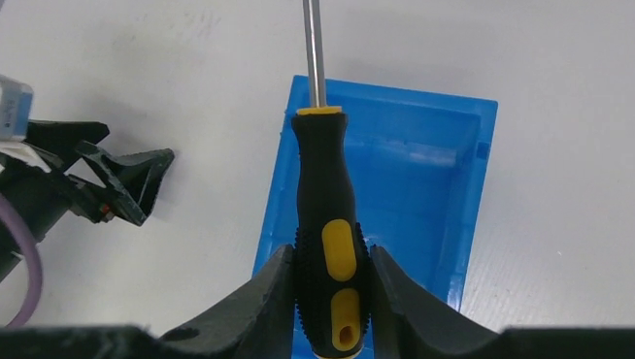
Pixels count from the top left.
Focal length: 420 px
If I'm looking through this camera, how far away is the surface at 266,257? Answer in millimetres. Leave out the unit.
307

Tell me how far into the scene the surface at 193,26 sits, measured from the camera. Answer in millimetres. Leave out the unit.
479

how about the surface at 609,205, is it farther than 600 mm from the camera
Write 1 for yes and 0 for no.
0

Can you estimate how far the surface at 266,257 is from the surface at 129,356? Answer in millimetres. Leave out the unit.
278

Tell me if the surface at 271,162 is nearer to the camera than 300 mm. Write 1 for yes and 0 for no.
0

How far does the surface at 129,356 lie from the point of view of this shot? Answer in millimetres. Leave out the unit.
34

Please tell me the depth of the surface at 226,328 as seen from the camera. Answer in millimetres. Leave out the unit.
76

